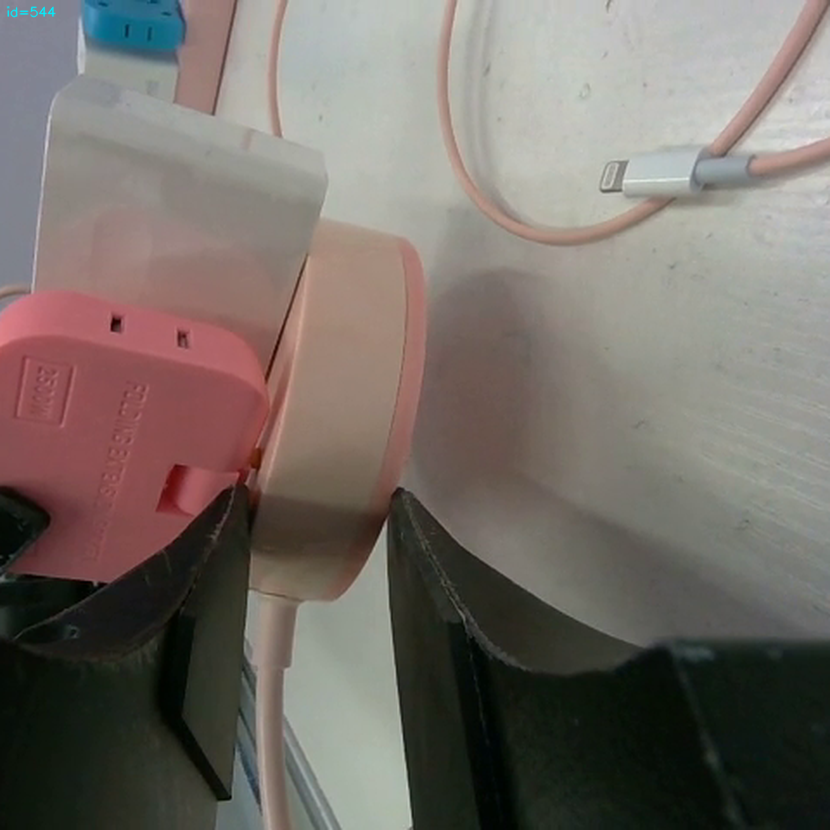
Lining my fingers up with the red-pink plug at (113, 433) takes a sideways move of 0.04 m to the left.
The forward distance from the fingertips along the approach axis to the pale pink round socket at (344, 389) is 0.01 m.
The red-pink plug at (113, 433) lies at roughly 0.13 m from the camera.
